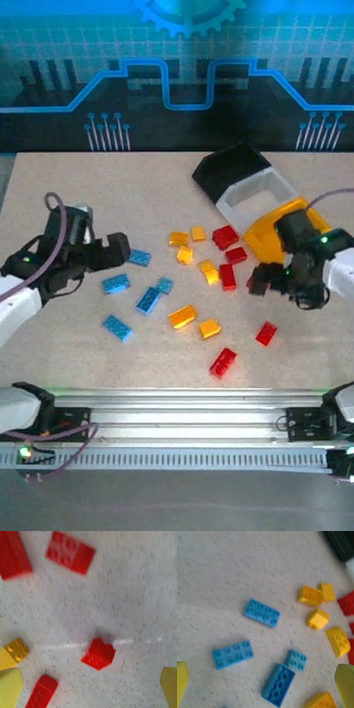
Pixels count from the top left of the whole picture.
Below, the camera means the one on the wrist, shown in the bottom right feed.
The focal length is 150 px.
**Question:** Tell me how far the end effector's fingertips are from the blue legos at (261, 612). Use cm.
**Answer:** 18

